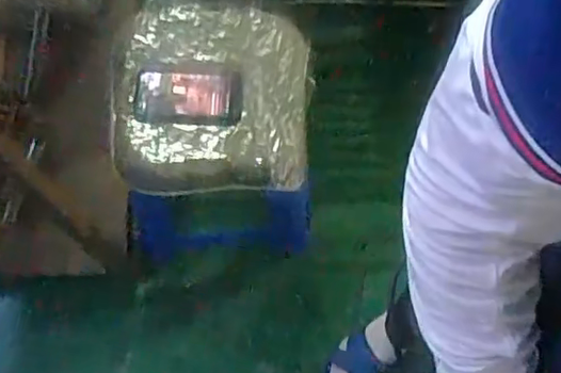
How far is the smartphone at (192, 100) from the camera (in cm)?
94.1
